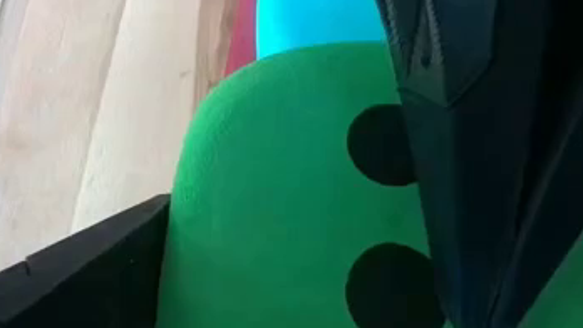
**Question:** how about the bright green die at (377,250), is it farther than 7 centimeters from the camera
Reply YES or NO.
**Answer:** YES.

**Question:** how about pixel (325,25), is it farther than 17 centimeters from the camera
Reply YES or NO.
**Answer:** NO.

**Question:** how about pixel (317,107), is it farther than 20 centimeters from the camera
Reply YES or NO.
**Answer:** NO.

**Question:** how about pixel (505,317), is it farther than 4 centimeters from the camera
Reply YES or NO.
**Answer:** YES.

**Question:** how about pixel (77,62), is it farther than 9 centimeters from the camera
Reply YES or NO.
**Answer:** YES.

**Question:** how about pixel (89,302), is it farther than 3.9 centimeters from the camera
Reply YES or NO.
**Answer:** YES.

